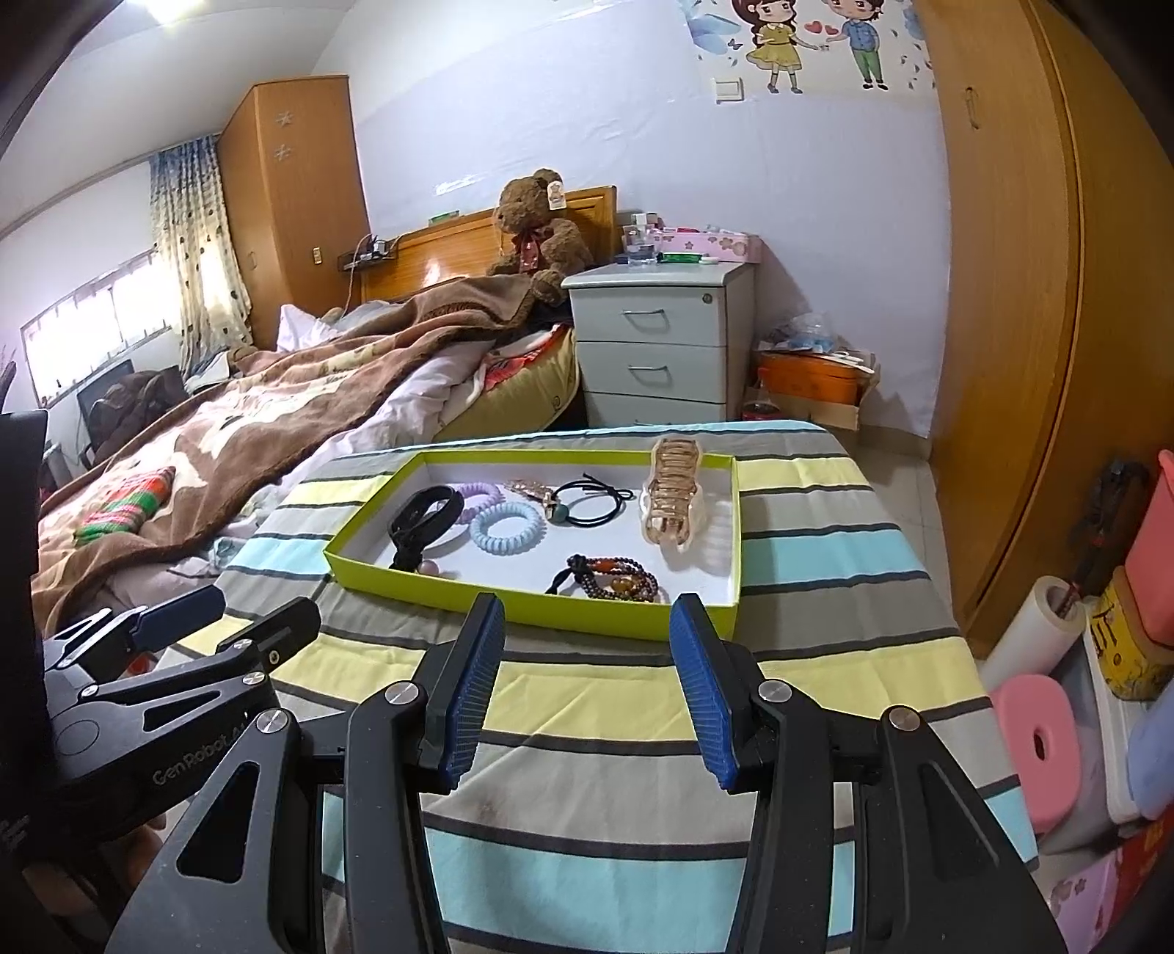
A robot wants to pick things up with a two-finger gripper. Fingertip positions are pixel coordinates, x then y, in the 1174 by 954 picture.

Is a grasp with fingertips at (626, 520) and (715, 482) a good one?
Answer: Yes

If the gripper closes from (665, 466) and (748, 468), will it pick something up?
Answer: No

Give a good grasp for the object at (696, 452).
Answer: [[635, 503], [718, 510]]

